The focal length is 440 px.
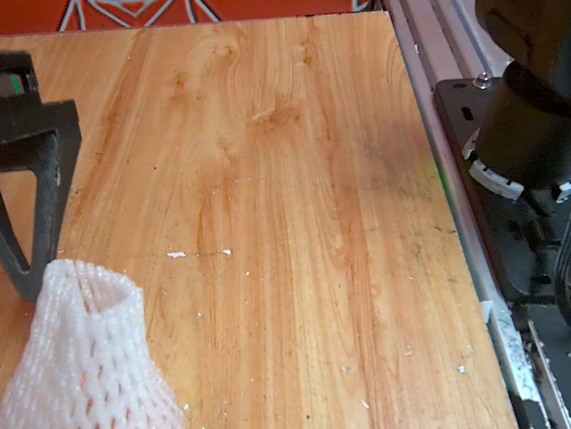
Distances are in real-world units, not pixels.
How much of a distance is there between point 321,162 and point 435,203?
84 mm

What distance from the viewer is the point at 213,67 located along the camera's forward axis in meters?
0.431

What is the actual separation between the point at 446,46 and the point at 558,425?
12.93 inches

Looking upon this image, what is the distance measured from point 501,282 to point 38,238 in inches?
10.16

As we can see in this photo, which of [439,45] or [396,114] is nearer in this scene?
[396,114]

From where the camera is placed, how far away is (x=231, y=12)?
0.570 m

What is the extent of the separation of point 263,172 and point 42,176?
171 millimetres

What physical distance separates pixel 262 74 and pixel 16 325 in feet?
0.950

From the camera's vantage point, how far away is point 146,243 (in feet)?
0.944

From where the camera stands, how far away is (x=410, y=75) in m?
0.424

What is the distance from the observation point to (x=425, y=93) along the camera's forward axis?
0.406m

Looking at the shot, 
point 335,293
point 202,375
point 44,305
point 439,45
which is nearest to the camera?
point 44,305

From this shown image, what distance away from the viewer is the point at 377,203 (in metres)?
0.316

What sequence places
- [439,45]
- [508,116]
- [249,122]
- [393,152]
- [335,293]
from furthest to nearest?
[439,45] > [249,122] > [393,152] > [508,116] > [335,293]

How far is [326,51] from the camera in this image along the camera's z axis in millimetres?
446

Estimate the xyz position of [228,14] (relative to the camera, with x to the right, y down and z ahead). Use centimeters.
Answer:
(-7.5, -22.8, 57.2)

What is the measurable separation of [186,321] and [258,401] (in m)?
0.063

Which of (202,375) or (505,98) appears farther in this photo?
(505,98)

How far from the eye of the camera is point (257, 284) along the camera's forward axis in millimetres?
269

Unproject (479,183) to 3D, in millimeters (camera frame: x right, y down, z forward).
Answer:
(127, -17, 322)

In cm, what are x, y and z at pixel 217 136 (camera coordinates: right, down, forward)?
(-5.7, -5.8, 36.2)

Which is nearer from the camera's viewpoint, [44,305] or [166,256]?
[44,305]

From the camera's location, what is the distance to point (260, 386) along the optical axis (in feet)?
0.741
